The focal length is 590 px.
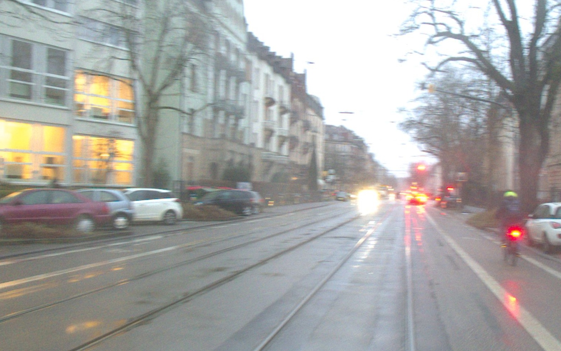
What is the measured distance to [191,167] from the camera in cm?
4867

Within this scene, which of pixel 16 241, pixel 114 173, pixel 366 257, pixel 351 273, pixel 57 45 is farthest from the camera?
pixel 114 173

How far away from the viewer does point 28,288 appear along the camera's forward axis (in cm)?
871

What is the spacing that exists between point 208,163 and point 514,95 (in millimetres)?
30284

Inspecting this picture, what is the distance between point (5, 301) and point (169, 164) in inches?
1499

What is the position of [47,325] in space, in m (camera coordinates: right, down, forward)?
(-2.50, 1.54, 6.47)

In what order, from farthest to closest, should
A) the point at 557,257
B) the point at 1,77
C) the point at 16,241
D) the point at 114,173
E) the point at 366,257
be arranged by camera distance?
1. the point at 114,173
2. the point at 1,77
3. the point at 557,257
4. the point at 16,241
5. the point at 366,257

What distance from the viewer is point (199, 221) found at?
27.4 m

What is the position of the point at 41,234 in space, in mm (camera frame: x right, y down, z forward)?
(-6249, 1471, 15760)

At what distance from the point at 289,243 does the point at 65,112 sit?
60.6ft

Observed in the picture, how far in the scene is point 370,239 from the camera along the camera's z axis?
18.8m

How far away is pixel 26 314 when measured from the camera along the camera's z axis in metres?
6.96

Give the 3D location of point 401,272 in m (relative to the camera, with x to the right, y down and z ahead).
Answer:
(2.37, 1.80, 11.52)

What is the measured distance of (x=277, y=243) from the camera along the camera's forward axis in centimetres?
1698

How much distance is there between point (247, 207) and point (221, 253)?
21.5 meters

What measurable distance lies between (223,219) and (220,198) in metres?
5.48

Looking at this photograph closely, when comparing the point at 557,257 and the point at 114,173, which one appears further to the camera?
the point at 114,173

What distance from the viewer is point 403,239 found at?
20.6 m

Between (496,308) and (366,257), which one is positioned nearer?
(496,308)

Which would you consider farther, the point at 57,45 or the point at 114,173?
the point at 114,173

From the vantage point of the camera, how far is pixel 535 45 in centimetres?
2437

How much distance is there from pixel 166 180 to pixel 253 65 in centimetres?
2857

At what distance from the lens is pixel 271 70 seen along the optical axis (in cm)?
7274
